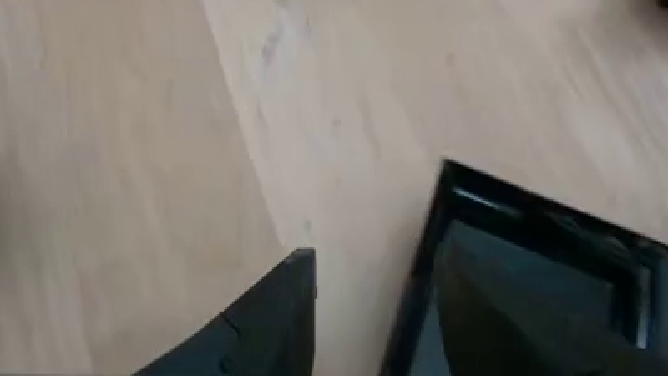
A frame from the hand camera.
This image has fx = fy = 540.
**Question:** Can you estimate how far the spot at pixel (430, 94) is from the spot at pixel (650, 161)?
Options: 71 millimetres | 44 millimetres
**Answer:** 71 millimetres

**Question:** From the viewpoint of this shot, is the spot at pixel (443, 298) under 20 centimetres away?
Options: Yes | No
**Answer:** Yes

